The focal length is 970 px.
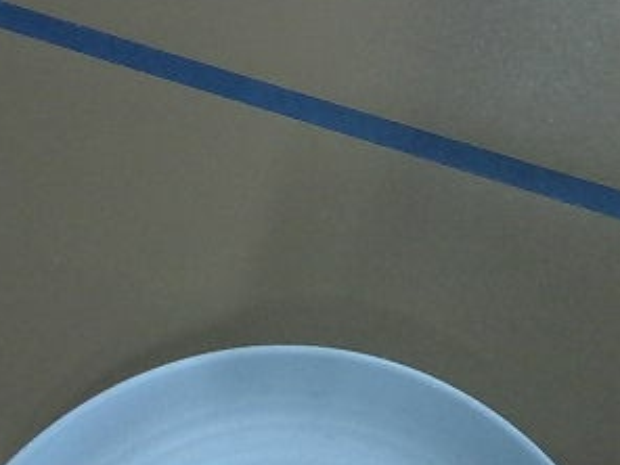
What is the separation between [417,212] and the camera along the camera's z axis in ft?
1.120

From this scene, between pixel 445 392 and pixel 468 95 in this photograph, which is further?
pixel 468 95

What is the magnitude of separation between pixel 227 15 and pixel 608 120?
14.6 cm

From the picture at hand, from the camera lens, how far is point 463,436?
30.4 centimetres

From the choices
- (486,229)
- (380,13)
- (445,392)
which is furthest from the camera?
(380,13)

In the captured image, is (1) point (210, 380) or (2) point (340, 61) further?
(2) point (340, 61)

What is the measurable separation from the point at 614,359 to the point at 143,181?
0.581 ft

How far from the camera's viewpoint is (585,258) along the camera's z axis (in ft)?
1.089

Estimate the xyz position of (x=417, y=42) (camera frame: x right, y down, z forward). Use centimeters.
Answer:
(4.0, -7.0, 35.6)

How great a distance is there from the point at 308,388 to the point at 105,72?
14.2 cm

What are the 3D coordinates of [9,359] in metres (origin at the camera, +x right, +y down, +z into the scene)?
(-0.102, 0.043, 0.344)

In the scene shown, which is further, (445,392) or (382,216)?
(382,216)

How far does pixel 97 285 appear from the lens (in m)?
0.347

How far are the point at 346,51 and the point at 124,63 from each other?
82 mm

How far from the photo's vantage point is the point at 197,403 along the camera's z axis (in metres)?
0.316

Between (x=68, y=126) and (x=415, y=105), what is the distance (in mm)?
127

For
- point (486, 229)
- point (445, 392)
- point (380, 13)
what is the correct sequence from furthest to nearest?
point (380, 13) > point (486, 229) > point (445, 392)

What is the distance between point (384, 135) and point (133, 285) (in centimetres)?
10.3

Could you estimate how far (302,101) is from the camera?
0.354 meters

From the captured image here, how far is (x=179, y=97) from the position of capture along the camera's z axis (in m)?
0.360

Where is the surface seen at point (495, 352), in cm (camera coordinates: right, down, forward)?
(6.3, 4.1, 32.8)

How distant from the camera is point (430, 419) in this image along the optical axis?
1.007 ft

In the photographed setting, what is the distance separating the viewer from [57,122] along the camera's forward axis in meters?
0.362
